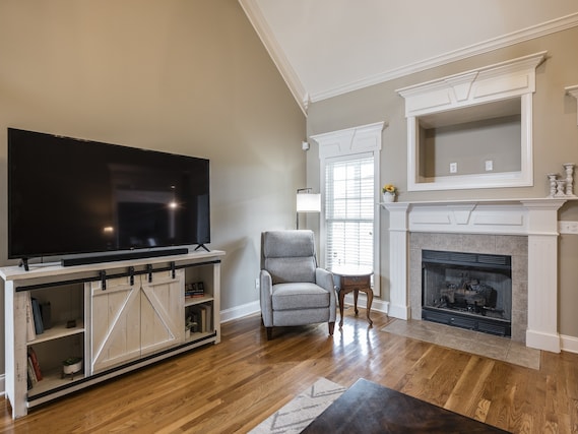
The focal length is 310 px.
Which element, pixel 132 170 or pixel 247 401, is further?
pixel 132 170

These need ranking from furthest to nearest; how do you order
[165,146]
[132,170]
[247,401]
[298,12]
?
1. [298,12]
2. [165,146]
3. [132,170]
4. [247,401]

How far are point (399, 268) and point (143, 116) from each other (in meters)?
3.24

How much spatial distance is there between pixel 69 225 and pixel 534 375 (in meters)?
3.71

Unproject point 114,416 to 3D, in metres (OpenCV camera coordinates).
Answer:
(-1.09, 1.25, 1.99)

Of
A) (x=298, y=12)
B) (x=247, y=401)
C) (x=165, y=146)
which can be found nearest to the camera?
(x=247, y=401)

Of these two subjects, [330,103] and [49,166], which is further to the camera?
[330,103]

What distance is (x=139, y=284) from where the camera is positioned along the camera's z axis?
2511mm

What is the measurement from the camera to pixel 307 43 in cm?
411

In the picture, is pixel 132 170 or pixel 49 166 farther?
pixel 132 170

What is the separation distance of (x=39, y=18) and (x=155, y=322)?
8.14ft

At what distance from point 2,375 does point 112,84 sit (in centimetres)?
238

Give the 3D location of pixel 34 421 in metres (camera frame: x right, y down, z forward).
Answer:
(-1.56, 1.25, 1.97)

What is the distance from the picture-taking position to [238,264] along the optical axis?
381 cm

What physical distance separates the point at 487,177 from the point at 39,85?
4221mm

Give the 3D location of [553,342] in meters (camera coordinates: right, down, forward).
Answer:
(2.44, 1.16, 2.78)

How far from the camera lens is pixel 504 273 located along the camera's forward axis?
127 inches

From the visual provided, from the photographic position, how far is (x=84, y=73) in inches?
103

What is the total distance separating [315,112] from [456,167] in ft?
6.97

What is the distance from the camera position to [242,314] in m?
3.82

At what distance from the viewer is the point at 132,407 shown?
6.85ft

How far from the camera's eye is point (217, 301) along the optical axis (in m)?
3.04

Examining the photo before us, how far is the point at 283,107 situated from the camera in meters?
4.40
